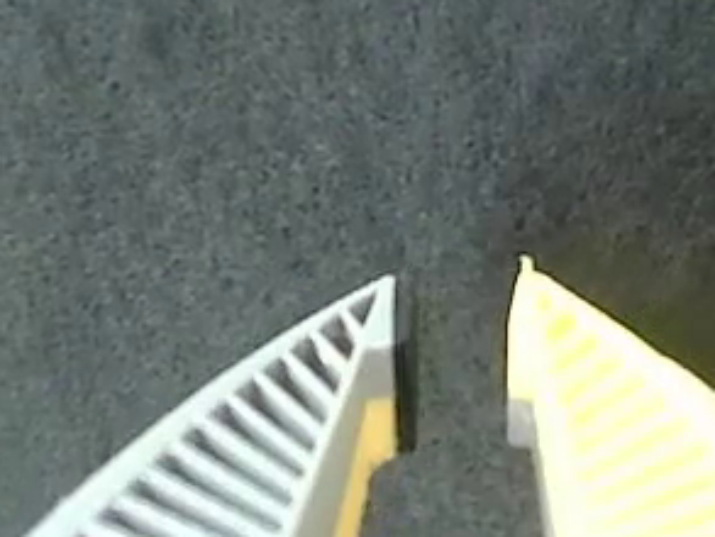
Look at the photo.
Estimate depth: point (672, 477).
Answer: Close to 3.5 inches.
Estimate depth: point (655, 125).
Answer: Close to 5.1 inches.
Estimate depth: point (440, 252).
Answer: Close to 5.5 inches.
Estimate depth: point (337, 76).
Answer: Close to 5.7 inches.
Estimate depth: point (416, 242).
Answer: Close to 5.6 inches.
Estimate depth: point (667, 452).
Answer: Close to 3.6 inches.
